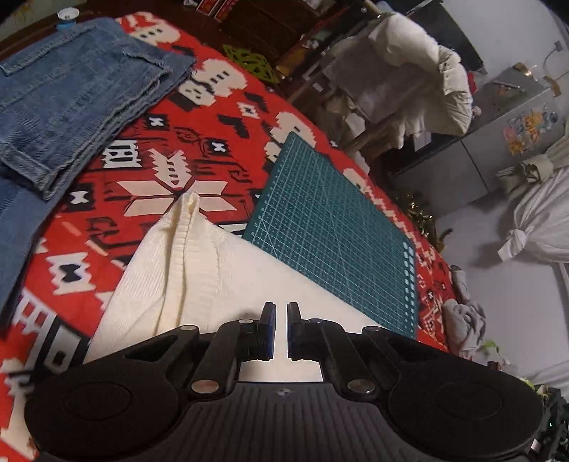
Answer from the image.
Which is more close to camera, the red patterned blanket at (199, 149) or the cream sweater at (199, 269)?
The cream sweater
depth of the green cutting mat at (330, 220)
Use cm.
Around 29.9 centimetres
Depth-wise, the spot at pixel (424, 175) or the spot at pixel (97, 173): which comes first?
The spot at pixel (97, 173)
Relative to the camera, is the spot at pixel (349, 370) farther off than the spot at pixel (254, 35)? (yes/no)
No
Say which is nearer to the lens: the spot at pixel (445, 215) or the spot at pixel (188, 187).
The spot at pixel (188, 187)
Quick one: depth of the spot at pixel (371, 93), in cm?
Around 78.4 centimetres
